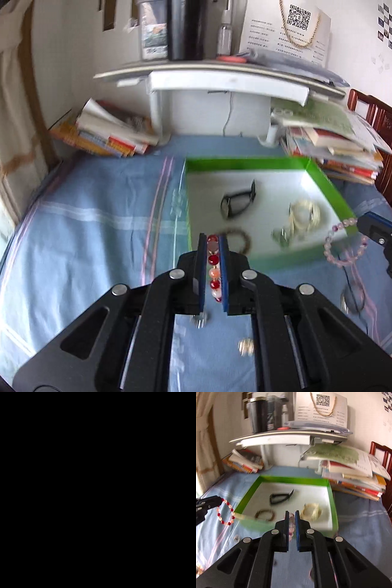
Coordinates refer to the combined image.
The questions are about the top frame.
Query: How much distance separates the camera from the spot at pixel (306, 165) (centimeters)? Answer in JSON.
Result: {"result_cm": 36}
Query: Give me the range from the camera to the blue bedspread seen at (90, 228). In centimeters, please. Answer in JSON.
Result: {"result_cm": 30}
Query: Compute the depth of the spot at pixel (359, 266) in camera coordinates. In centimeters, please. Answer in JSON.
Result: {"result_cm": 23}
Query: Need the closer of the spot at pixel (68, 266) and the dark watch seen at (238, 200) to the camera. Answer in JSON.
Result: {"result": "spot at pixel (68, 266)"}
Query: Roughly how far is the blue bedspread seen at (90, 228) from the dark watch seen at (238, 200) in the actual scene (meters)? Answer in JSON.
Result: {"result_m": 0.29}
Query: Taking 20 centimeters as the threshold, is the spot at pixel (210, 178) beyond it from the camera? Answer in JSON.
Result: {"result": true}
